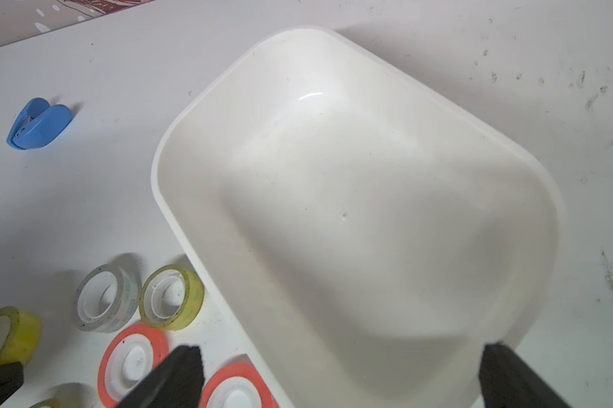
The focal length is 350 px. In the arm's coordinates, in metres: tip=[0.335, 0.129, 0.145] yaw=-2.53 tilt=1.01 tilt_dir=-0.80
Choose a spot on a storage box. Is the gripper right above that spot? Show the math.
Storage box: at (323, 155)
Spot straight below the gripper: (397, 373)
Offset right in the picture: about -0.049 m
Offset up in the picture: about 0.147 m
Picture right, in the arm's axes = (cos(yaw), sin(yaw)) = (cos(-2.53), sin(-2.53)) = (-0.819, -0.574)
Picture up, in the arm's axes = (-sin(yaw), cos(yaw)) = (0.574, -0.819)
Move = offset right * picture right + offset up * picture up = -0.049 * (-0.819, -0.574) + 0.147 * (0.574, -0.819) = (0.125, -0.092) m
New position = tip + move = (0.335, 0.129) + (0.125, -0.092) = (0.460, 0.037) m
Distance to move = sqrt(0.125^2 + (-0.092)^2) = 0.155 m
Lined up (within 0.02 m)? 0.155 >= 0.02, so no
